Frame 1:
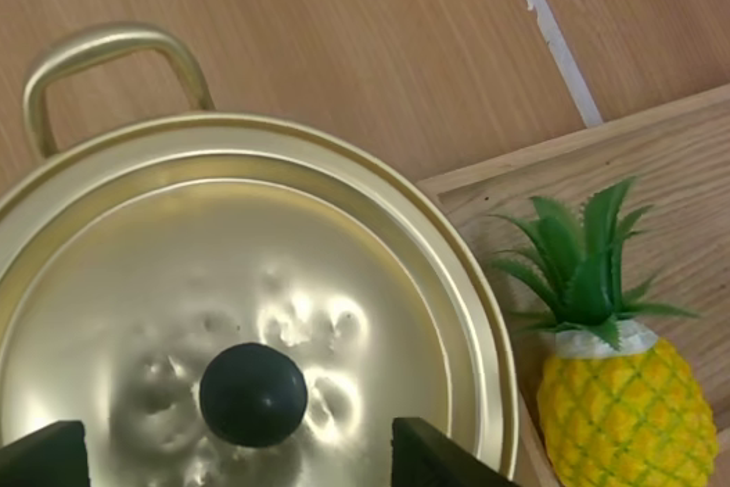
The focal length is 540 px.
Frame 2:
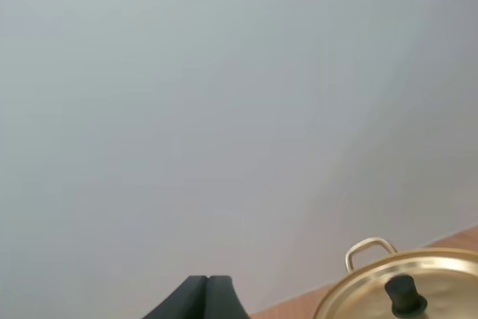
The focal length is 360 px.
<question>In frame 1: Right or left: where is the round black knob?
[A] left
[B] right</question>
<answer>[A] left</answer>
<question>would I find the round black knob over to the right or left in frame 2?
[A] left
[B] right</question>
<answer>[B] right</answer>
